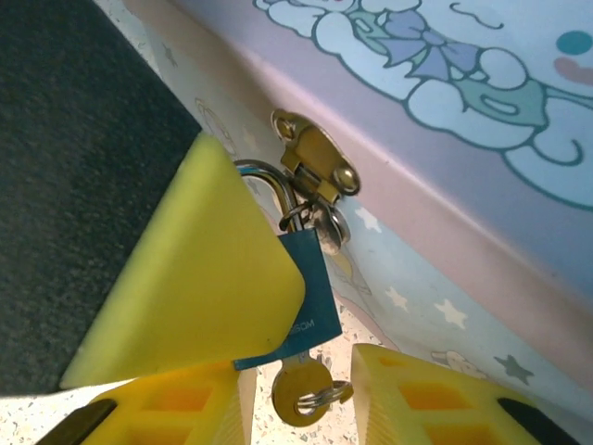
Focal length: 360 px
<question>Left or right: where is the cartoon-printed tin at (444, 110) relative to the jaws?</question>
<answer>Right</answer>
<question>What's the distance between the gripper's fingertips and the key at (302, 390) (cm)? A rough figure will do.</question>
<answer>About 1 cm</answer>
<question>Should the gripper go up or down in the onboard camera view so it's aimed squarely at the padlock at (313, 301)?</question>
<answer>Up</answer>
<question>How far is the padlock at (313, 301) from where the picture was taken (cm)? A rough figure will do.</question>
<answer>About 8 cm</answer>
